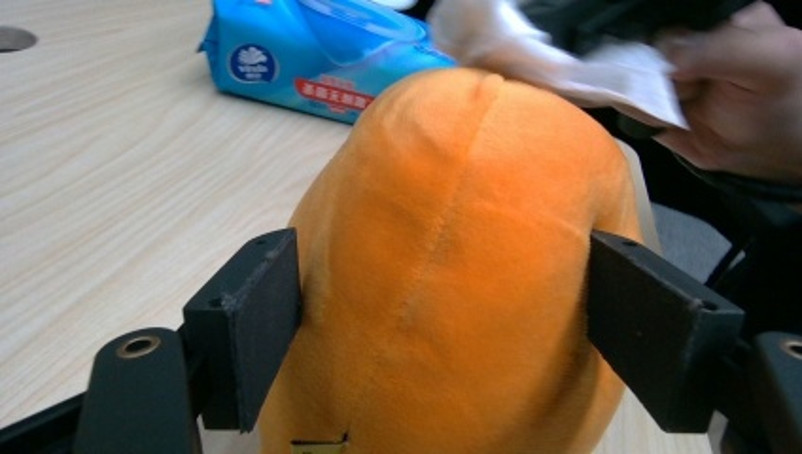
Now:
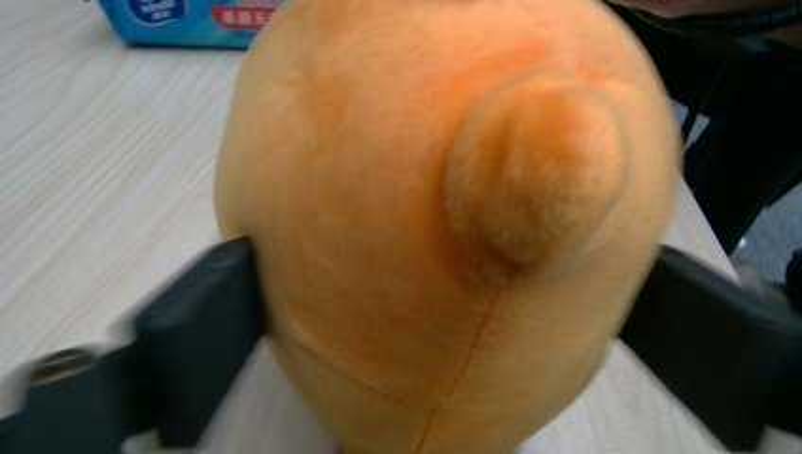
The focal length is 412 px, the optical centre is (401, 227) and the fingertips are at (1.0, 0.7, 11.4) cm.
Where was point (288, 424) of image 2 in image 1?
out of view
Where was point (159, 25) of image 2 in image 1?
[250, 83]
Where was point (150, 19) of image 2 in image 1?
[243, 77]
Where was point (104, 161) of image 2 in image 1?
[172, 196]
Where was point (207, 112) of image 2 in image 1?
[268, 169]
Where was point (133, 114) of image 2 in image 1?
[206, 156]
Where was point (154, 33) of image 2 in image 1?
[243, 87]
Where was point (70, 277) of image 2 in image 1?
[118, 299]
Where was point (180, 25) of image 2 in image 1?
[267, 87]
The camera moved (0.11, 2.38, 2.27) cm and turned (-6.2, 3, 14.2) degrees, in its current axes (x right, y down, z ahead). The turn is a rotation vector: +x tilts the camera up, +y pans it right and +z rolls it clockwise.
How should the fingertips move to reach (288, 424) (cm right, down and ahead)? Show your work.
Same point in image 1: out of view, so can't triangulate
Estimated depth ~ 12.7 cm
Right of the camera = (x - centre x) * depth / focal length = (288 - 401) * 12.7 / 412 = -3.5 cm
Down from the camera = (y - centre y) * depth / focal length = (424 - 227) * 12.7 / 412 = 6.1 cm
From the fingertips = (right, down, depth) - fingertips = (-3.5, 6.1, 12.7) - (1.0, 0.7, 11.4) = (-4.5, 5.4, 1.3) cm
Between the fingers? no
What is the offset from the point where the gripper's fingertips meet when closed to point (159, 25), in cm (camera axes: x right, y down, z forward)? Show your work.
Same point in image 1: (250, 83)
Lens distortion: small
With the camera's turn undone = (250, 83) rotated by (6.2, -3, -14.2) degrees = (180, 75)
Disparity in y = 75 - 25 = 50 px
Pixels from centre = 75 - 227 = -152 px
Depth = (focal length * move down - pixels from centre * move ahead) / disparity = (412 * 2.38 - (-152) * 2.27) / 50 = (980.56 - (-345.04)) / 50 = 1325.6 / 50 = 26.5 cm
Right of the camera ~ -15.7 cm
Down from the camera ~ -13.2 cm
From the fingertips = (right, down, depth) - fingertips = (-15.7, -13.2, 26.5) - (1.0, 0.7, 11.4) = (-16.7, -13.9, 15.1) cm
Between the fingers? no
